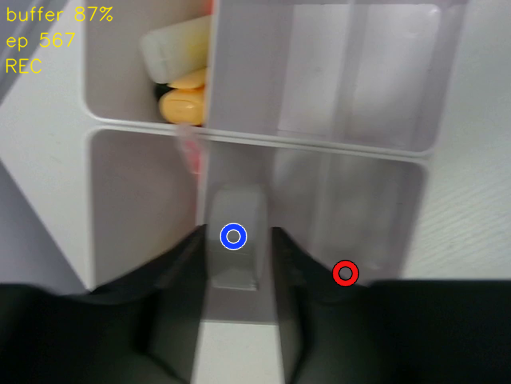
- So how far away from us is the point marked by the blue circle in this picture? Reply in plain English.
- Roughly 130 mm from the viewpoint.
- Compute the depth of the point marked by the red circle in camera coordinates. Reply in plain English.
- It's 246 mm away.
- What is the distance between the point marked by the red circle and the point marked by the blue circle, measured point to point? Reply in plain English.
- Around 148 mm.
